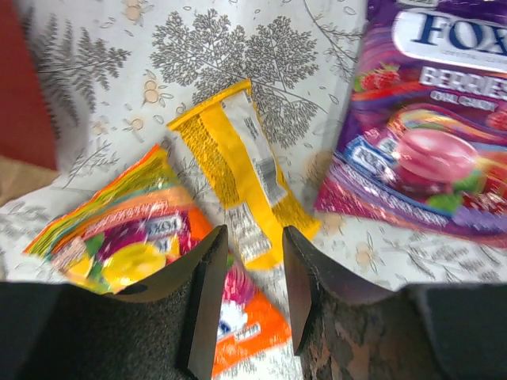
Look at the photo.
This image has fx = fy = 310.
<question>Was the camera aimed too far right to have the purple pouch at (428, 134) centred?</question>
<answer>no</answer>
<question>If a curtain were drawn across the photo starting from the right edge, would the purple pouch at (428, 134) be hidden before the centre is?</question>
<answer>yes</answer>
